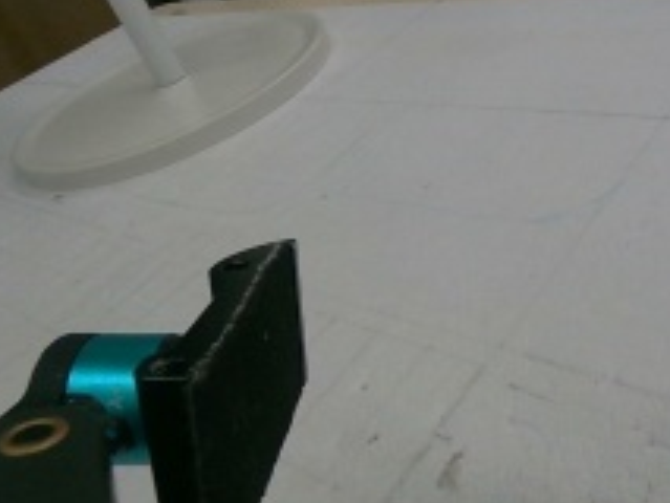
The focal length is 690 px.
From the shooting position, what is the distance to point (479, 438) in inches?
6.53

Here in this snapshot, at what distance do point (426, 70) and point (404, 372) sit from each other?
215mm

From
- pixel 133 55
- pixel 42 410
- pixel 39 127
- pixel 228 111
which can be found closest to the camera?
pixel 42 410

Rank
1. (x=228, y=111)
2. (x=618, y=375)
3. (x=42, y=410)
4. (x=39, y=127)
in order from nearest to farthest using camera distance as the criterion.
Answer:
(x=42, y=410) < (x=618, y=375) < (x=228, y=111) < (x=39, y=127)

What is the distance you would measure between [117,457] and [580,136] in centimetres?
22.3

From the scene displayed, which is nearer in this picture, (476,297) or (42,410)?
(42,410)

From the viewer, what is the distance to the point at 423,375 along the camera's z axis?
0.190 meters

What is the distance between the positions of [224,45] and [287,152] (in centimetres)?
18.4

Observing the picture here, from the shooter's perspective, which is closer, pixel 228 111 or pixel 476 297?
pixel 476 297

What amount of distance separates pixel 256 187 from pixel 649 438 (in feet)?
0.716

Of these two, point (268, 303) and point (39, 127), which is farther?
point (39, 127)

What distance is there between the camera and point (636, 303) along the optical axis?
0.179 meters

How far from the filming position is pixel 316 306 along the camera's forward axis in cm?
23.4

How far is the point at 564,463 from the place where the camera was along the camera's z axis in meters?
0.150

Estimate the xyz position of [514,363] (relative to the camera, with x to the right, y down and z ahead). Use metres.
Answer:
(0.049, 0.030, 0.180)

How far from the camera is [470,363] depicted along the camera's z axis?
0.186 metres

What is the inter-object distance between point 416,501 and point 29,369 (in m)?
0.171

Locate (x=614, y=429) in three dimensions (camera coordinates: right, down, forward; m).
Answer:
(0.066, 0.042, 0.152)

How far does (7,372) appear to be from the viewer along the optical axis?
0.898 feet

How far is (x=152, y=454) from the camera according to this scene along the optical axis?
0.241 feet

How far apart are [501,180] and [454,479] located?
0.420ft

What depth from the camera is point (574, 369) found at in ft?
0.559

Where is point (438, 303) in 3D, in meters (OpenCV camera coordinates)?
(0.033, 0.016, 0.211)
